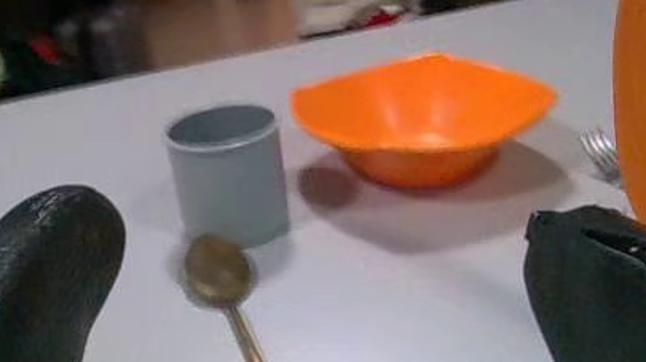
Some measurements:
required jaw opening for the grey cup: 7 centimetres
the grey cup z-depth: 42 centimetres
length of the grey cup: 10 centimetres
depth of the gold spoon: 35 centimetres
